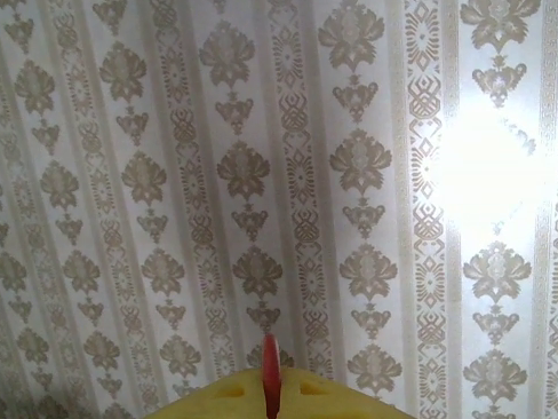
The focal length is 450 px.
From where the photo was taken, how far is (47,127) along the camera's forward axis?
606 mm

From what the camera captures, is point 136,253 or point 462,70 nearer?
point 462,70

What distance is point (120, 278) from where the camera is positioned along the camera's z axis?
2.117 ft

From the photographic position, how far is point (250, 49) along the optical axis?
506 mm

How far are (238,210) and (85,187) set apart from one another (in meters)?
0.229

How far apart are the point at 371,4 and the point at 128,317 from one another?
20.87 inches

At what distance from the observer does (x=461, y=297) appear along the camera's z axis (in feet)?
1.699

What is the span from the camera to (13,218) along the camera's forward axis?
0.668 meters

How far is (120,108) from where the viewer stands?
569mm

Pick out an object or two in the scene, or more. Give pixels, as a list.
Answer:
- red cable (270,374)

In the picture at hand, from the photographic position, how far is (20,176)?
64.3cm

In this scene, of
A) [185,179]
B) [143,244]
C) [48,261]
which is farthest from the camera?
[48,261]

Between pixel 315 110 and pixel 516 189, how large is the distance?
0.229 metres

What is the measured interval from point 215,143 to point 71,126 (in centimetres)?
21.1

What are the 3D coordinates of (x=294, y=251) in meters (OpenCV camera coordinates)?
(0.019, 0.052, 0.559)

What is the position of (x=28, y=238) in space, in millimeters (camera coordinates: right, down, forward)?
(-387, 45, 672)

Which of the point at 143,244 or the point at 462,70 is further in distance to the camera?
the point at 143,244

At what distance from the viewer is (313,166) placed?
52.3 cm
